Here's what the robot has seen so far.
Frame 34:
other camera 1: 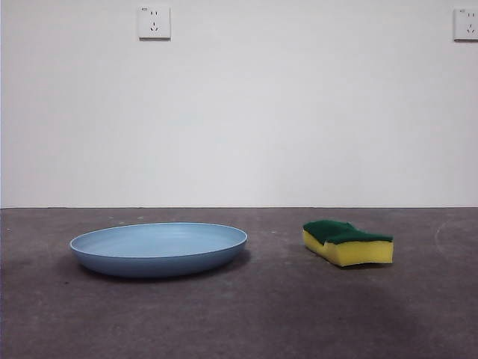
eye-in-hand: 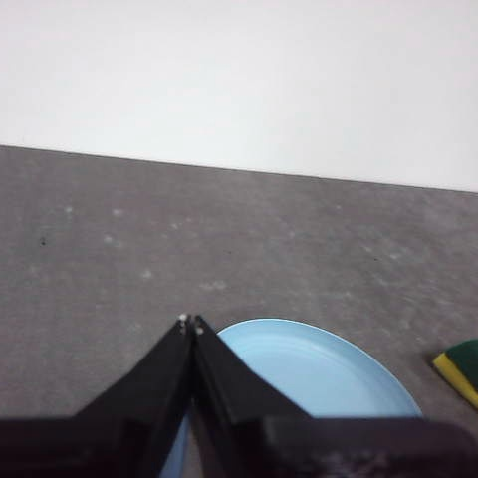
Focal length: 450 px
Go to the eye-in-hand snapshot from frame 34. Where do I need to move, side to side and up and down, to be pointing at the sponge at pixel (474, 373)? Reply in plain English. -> Depth aside, aligning with the sponge at pixel (474, 373) needs a move of 27.3 centimetres right and 20.3 centimetres down.
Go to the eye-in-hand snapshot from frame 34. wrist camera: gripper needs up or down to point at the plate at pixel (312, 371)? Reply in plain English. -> To be aimed dead at the plate at pixel (312, 371), I should move in my camera view down.
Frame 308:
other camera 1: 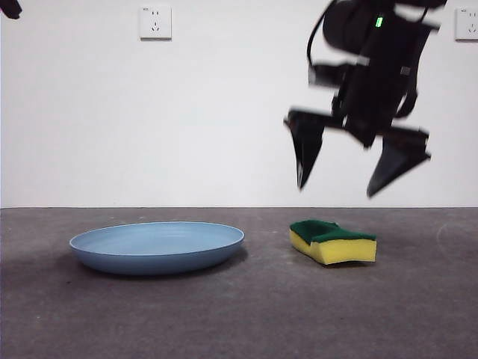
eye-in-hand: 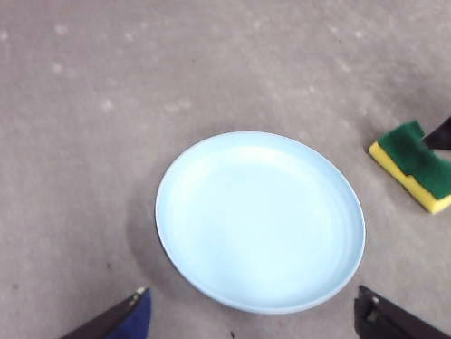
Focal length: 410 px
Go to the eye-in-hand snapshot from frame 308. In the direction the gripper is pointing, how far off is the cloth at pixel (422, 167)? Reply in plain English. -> For the fingertips to be even with the cloth at pixel (422, 167), the arm must advance 32.8 centimetres.
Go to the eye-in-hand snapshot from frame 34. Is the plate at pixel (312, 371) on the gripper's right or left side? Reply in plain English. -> With respect to the fingers, the plate at pixel (312, 371) is located on the right.
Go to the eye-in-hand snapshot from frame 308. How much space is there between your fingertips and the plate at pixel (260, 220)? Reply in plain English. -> The straight-line distance between the gripper tips and the plate at pixel (260, 220) is 27.7 centimetres.
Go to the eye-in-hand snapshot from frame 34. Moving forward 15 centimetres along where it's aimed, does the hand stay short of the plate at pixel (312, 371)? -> Yep
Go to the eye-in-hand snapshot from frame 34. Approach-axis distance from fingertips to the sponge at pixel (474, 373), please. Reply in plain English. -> The approach-axis offset between the TCP and the sponge at pixel (474, 373) is 25.0 centimetres.
